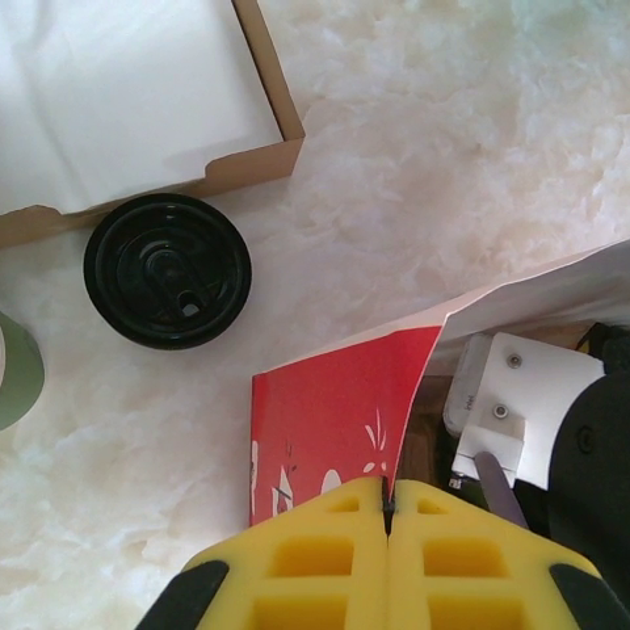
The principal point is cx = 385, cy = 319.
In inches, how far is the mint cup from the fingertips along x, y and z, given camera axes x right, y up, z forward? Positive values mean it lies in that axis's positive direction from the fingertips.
(-6.4, 0.7, 4.9)

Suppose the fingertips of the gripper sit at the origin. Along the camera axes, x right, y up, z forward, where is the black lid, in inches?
(-5.2, 2.7, 8.5)

